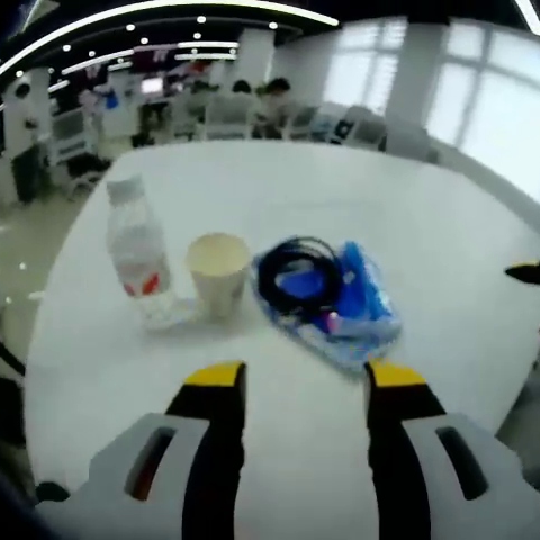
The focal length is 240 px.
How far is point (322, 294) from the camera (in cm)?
28.8
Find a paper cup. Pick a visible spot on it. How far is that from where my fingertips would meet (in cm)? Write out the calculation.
Where the fingertips would meet: pixel (299, 357), depth: about 12.4 cm
Paper cup: pixel (217, 258), depth: about 23.4 cm
Ahead = object depth - fingertip depth = 23.4 - 12.4 = 11.0 cm
Right of the fingertips: about -8.6 cm
Down from the fingertips: about -5.7 cm
Straight-line distance = sqrt(ahead^2 + right^2 + down^2) = sqrt(11.0^2 + (-8.6)^2 + (-5.7)^2) = 15.1 cm
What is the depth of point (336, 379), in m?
0.24
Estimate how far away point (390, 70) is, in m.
2.39
